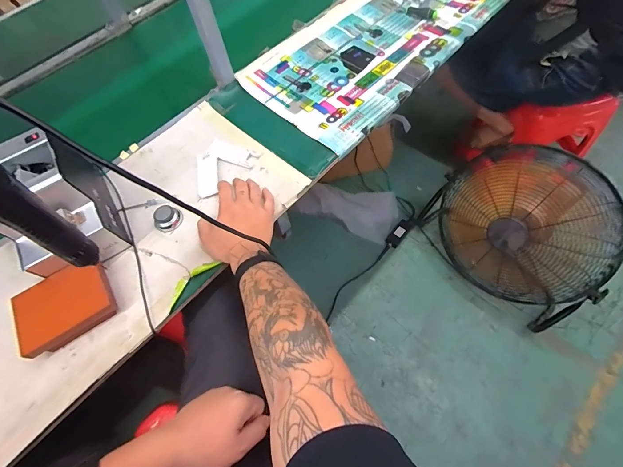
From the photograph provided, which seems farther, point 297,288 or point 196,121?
point 196,121

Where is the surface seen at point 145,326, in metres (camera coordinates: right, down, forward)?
(-0.253, 0.142, 0.501)

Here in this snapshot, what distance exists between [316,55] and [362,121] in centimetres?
25.1

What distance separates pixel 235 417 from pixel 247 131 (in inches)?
21.40

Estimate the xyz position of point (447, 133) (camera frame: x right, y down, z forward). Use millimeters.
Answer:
(608, -449, 1429)

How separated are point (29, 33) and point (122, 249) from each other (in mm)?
1006

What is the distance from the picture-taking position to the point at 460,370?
115.2 cm

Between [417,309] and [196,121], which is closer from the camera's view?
[196,121]

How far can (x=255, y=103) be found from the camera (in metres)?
0.703

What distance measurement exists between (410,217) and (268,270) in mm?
1077

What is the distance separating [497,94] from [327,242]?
806 mm

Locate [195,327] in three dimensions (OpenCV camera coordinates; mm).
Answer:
(-191, 156, 543)

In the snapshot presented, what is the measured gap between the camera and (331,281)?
1320 millimetres

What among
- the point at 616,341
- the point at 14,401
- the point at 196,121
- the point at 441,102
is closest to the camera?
the point at 14,401

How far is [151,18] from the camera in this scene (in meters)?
0.953

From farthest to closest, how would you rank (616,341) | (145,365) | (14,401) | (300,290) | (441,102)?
1. (441,102)
2. (616,341)
3. (145,365)
4. (14,401)
5. (300,290)

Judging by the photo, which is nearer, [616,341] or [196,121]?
[196,121]

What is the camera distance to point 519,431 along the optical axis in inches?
41.48

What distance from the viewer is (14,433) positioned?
45.8 centimetres

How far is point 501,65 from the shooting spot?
0.988 metres

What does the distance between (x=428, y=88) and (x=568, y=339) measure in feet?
3.754

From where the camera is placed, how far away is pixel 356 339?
1218 millimetres

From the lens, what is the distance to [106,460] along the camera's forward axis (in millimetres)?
336
